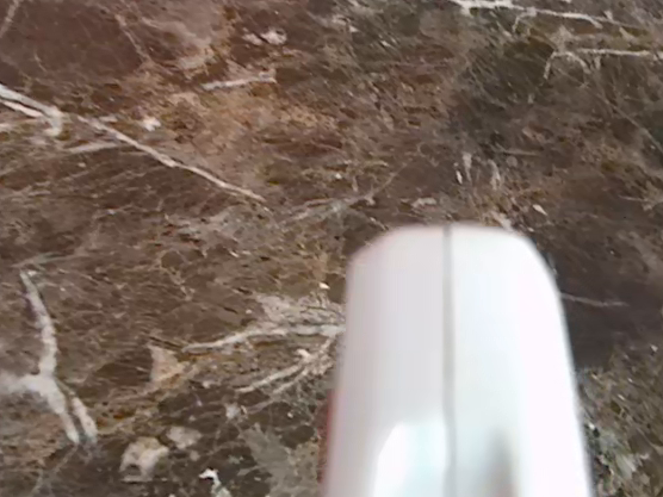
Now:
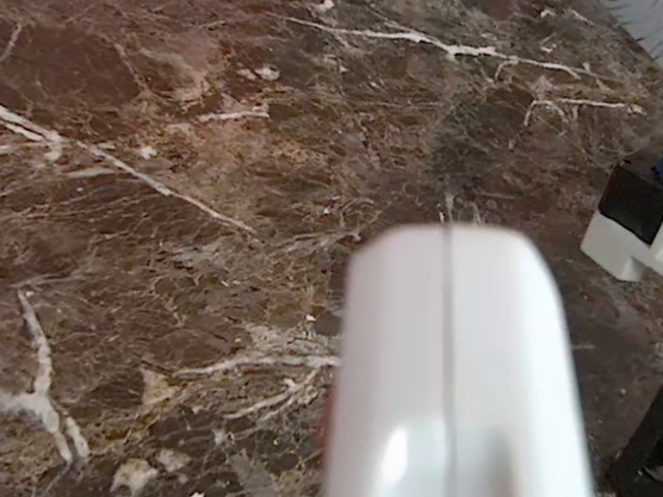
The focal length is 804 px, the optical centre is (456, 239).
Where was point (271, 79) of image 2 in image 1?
[278, 43]
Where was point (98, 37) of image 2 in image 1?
[97, 9]
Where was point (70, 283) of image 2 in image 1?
[74, 260]
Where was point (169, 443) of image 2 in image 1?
[180, 420]
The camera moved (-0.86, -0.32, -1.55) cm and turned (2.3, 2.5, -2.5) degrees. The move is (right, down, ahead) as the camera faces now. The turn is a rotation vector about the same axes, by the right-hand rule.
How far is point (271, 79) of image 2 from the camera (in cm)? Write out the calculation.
Match in image 1: (278, 43)
Lens distortion: small, but non-square pixels can throw off triangulation
Estimated depth: about 47.2 cm
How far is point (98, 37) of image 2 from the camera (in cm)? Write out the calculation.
Match in image 1: (97, 9)
Lens distortion: small, but non-square pixels can throw off triangulation
Estimated depth: about 42.3 cm
